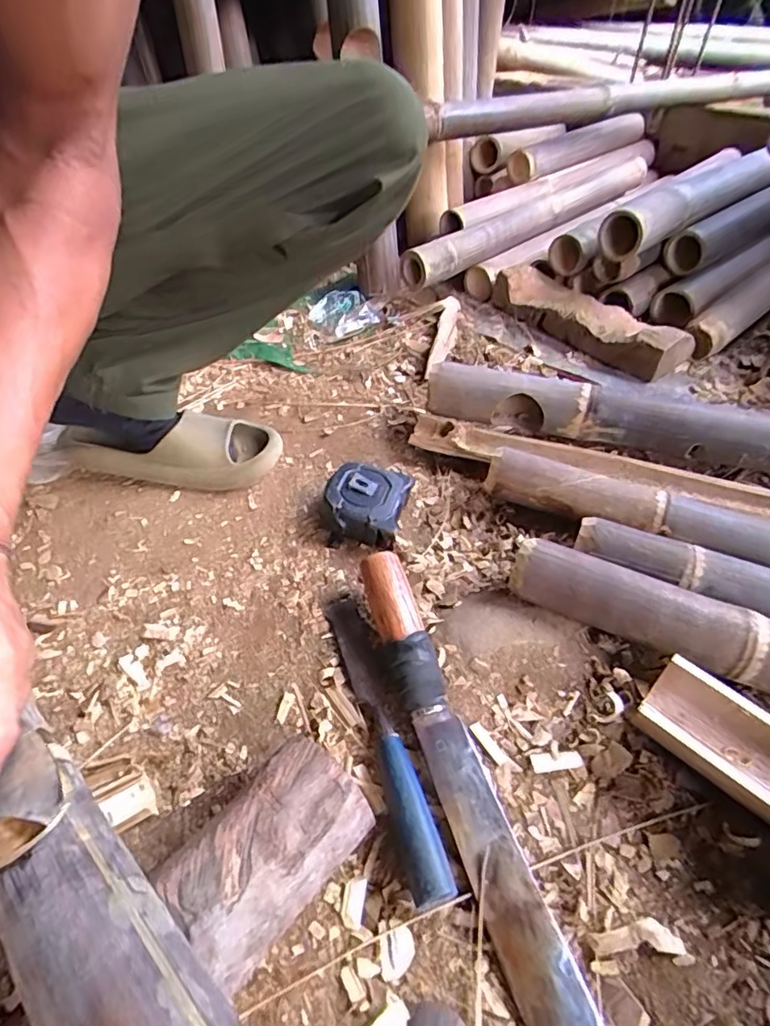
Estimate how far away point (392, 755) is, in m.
0.388
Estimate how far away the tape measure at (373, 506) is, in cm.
54.5
